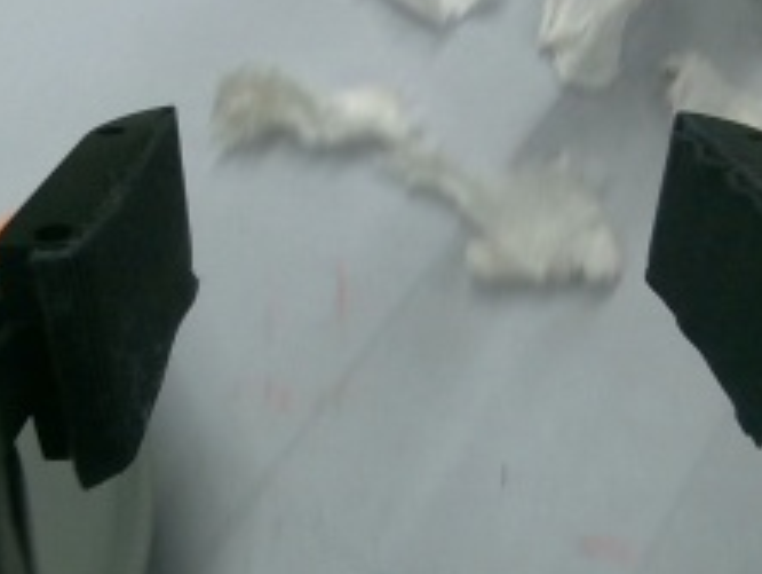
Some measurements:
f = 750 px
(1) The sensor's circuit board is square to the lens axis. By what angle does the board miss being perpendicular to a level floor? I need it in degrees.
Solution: 66°
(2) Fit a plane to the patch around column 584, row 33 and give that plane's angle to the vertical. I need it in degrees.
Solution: 87°
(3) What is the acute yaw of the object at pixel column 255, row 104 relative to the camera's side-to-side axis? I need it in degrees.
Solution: 2°
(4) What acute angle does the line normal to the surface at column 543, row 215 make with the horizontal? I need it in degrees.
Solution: 88°
